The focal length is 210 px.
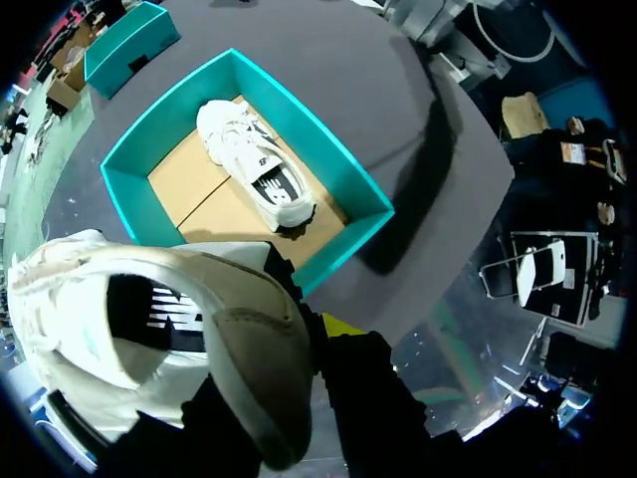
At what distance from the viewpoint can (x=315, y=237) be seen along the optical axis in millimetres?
381

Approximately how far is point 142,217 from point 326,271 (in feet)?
0.98

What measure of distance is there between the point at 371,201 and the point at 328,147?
9.3cm

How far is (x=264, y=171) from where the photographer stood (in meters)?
0.28

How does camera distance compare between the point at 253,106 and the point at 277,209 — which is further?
the point at 253,106

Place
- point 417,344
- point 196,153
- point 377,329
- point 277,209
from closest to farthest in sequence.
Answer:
point 277,209 → point 196,153 → point 377,329 → point 417,344

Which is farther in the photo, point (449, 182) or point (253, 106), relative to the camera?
point (449, 182)

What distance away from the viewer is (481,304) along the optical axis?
1348mm

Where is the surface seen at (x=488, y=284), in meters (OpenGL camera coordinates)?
(1.544, -0.402, -1.317)

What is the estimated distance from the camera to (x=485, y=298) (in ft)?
4.44

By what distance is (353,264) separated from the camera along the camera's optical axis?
1.302ft

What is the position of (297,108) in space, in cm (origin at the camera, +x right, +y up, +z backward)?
(-1.8, 17.4, -24.4)

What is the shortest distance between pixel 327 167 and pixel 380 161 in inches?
6.13

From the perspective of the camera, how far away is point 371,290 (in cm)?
40.3

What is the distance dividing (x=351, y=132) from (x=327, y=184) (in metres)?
0.14

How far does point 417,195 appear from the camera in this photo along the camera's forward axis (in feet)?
1.35

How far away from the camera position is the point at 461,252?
17.03 inches
